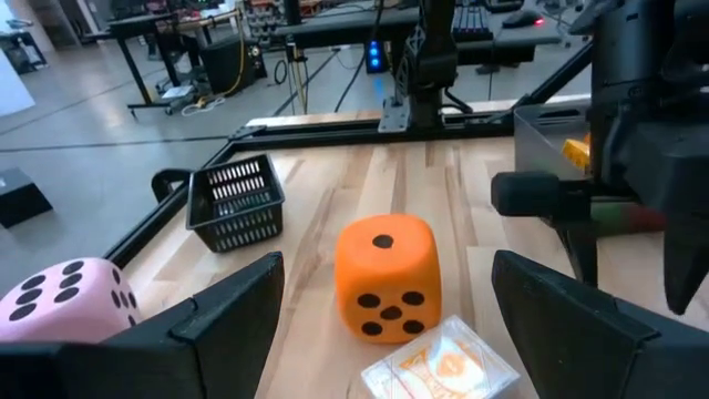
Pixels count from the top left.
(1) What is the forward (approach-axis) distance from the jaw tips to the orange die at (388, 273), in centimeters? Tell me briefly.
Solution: 13.0 centimeters more.
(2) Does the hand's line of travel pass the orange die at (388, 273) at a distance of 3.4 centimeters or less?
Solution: No
